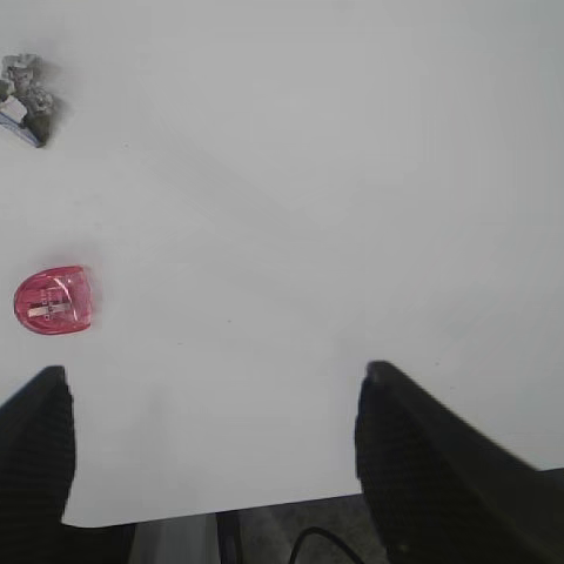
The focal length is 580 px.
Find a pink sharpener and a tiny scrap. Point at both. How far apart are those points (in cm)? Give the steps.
Pink sharpener: at (52, 300), depth ≈ 32.1 cm
Tiny scrap: at (18, 105), depth ≈ 30.5 cm
Difference in the image plane ≈ 10.5 cm
Depth difference = 32.1 - 30.5 = 1.6 cm
Total distance = √(difference in the image plane² + depth difference²) = √(10.5² + 1.6²) = 10.6 cm
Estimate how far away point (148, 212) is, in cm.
33.3
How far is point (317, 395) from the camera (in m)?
0.342
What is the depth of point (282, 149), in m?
0.328
